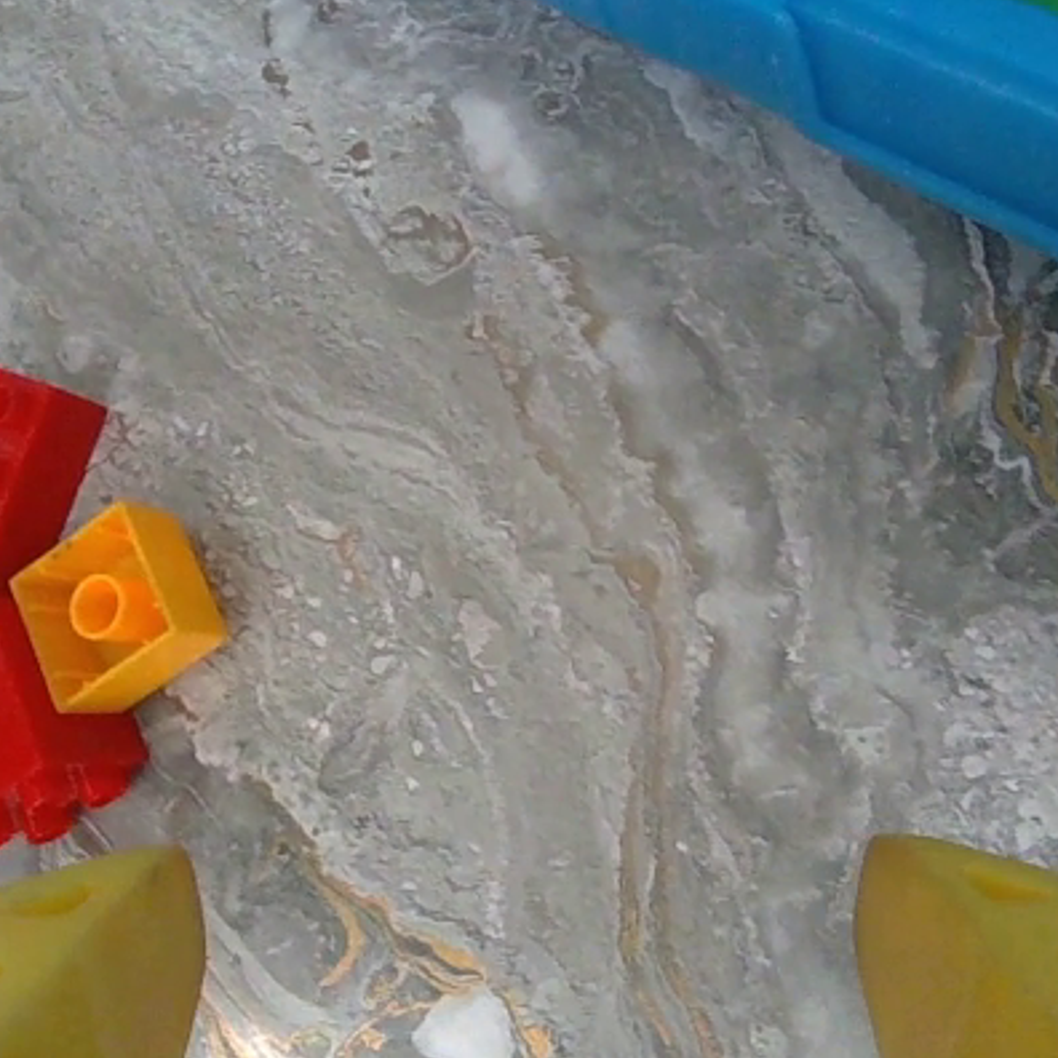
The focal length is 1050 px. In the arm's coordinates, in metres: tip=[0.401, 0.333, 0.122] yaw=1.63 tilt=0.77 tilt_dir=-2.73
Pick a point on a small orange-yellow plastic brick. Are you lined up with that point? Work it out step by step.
Small orange-yellow plastic brick: pixel (121, 607)
Where the gripper would land if lowered straight down: (712, 835)
Gap right in the image ≈ -0.110 m
Gap up in the image ≈ 0.046 m
Image right, in the arm's axes = (cos(yaw), sin(yaw)) = (cos(1.63), sin(1.63)) = (-0.059, 0.998)
Image up, in the arm's axes = (-sin(yaw), cos(yaw)) = (-0.998, -0.059)
Move = gap right × image right + gap up × image up = -0.110 × (-0.059, 0.998) + 0.046 × (-0.998, -0.059) = (-0.039, -0.112) m
New position = tip + move = (0.401, 0.333) + (-0.039, -0.112) = (0.362, 0.221) m
Distance to move = √((-0.039)² + (-0.112)²) = 0.119 m
Lined up (within 0.02 m)? 0.119 ≥ 0.02, so no
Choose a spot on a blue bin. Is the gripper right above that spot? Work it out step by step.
Blue bin: pixel (944, 84)
Where the gripper would land if lowered straight down: (712, 835)
Gap right in the image ≈ 0.049 m
Gap up in the image ≈ 0.100 m
Image right, in the arm's axes = (cos(yaw), sin(yaw)) = (cos(1.63), sin(1.63)) = (-0.059, 0.998)
Image up, in the arm's axes = (-sin(yaw), cos(yaw)) = (-0.998, -0.059)
Move = gap right × image right + gap up × image up = 0.049 × (-0.059, 0.998) + 0.100 × (-0.998, -0.059) = (-0.103, 0.043) m
New position = tip + move = (0.401, 0.333) + (-0.103, 0.043) = (0.298, 0.376) m
Distance to move = √((-0.103)² + 0.043²) = 0.112 m
Lined up (within 0.02 m)? 0.112 ≥ 0.02, so no
